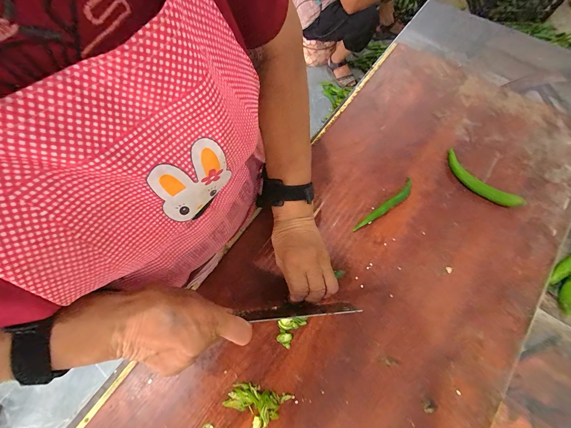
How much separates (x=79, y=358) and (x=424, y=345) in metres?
0.380

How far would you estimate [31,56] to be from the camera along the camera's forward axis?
0.111 meters

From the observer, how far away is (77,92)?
4.70 inches

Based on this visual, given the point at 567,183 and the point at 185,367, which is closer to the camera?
the point at 185,367

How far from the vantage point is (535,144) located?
42.6cm

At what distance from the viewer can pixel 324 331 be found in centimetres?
33.7

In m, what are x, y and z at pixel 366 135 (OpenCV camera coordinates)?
(0.147, -0.143, 0.445)

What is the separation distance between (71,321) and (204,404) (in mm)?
205

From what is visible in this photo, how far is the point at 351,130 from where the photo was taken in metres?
0.449

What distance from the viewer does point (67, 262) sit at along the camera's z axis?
155mm

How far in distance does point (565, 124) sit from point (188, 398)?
754 mm

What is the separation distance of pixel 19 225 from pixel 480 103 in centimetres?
63.5

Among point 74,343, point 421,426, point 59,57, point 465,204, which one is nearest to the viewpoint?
point 59,57

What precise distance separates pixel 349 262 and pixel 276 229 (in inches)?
4.85

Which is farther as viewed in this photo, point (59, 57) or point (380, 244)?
point (380, 244)

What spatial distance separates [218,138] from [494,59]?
63.7cm

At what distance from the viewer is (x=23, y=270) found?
0.138 metres

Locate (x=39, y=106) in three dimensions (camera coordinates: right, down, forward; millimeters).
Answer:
(-112, -49, 112)

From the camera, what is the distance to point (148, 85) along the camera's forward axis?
0.133 metres

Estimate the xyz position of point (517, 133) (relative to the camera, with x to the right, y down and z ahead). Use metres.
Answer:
(0.415, -0.145, 0.438)

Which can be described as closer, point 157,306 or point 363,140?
point 157,306

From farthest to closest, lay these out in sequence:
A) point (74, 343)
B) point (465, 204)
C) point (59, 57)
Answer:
1. point (465, 204)
2. point (74, 343)
3. point (59, 57)

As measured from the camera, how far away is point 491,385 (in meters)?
0.310
